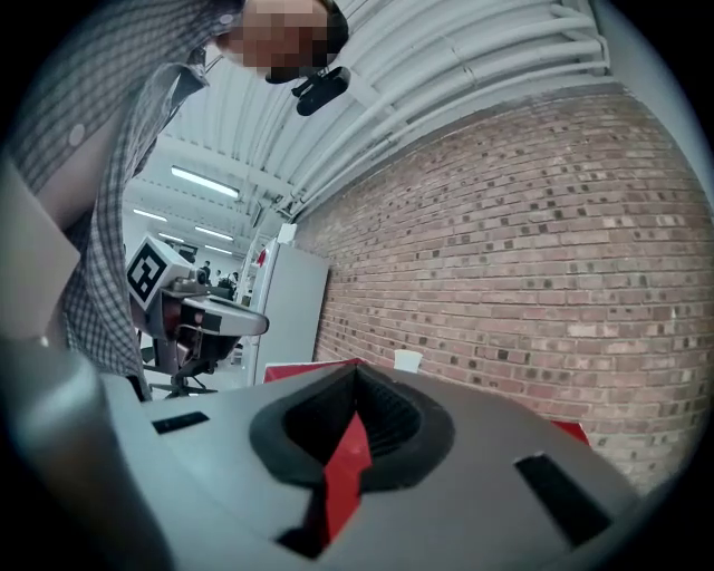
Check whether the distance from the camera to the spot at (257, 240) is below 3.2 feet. no
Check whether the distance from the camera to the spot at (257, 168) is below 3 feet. no
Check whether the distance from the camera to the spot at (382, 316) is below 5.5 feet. yes
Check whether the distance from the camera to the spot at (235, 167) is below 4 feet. no
